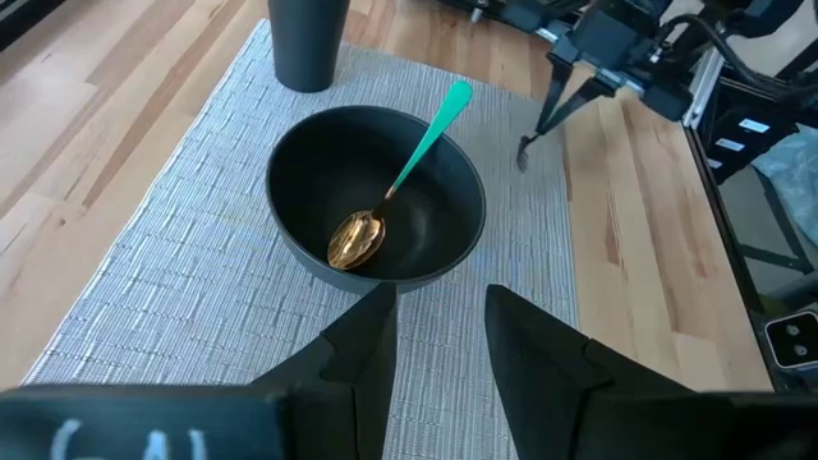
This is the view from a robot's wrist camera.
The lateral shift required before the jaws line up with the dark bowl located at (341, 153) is 0.069m left.
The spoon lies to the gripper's left.
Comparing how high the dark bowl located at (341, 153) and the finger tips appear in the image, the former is higher.
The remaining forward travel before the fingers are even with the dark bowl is 0.244m.
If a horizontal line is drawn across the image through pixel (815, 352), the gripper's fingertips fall above it.
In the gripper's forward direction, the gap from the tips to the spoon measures 0.196m.
